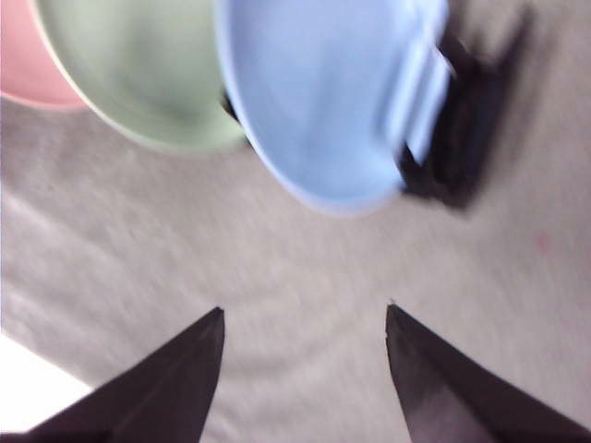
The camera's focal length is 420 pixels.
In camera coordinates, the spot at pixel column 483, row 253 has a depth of thirty-one centimetres.
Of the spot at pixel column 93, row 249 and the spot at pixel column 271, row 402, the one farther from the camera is the spot at pixel column 93, row 249.
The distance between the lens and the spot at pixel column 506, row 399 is seven centimetres.
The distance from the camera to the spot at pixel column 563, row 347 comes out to twenty-nine centimetres.
